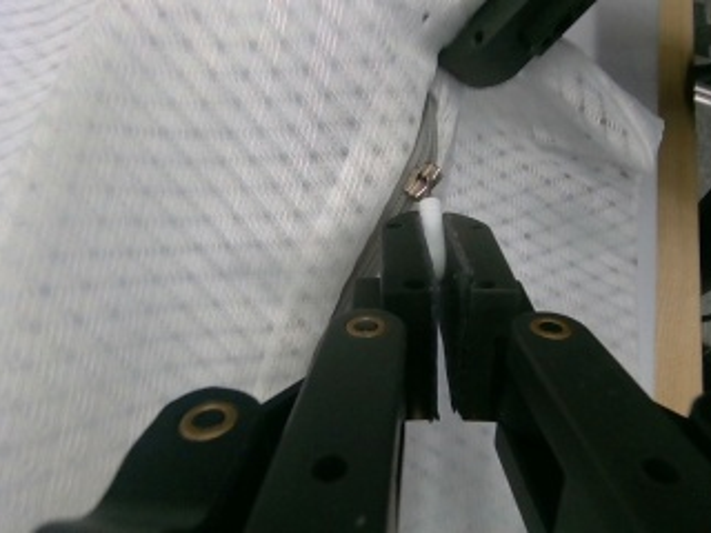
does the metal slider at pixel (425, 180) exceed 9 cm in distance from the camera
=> Yes
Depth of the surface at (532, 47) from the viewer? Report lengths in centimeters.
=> Roughly 13 cm
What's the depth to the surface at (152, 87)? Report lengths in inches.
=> Roughly 6 in
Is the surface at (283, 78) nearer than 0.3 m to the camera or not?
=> Yes
